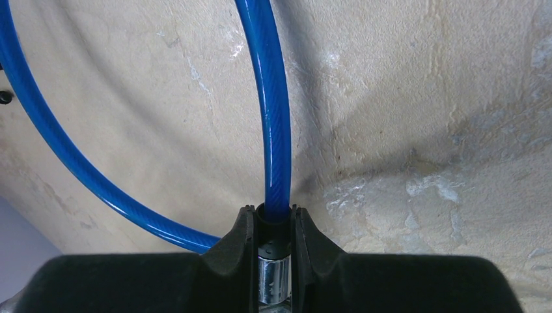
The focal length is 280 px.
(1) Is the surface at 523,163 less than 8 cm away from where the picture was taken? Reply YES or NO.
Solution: NO
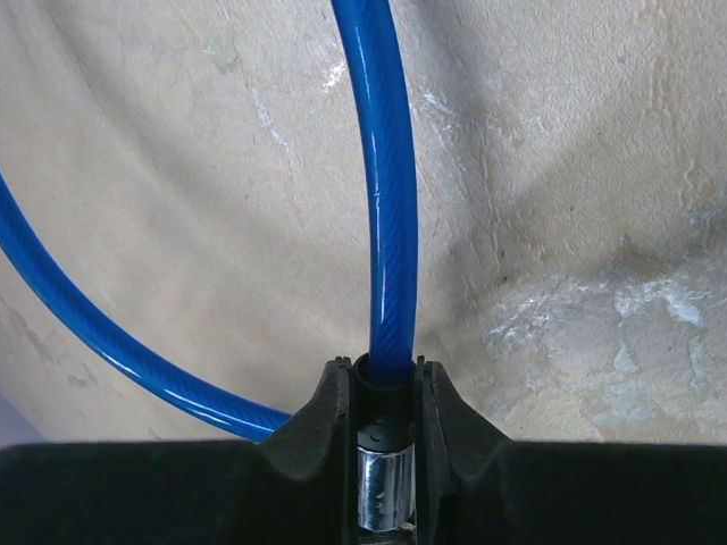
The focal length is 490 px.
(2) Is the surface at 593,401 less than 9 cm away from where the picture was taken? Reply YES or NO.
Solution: NO
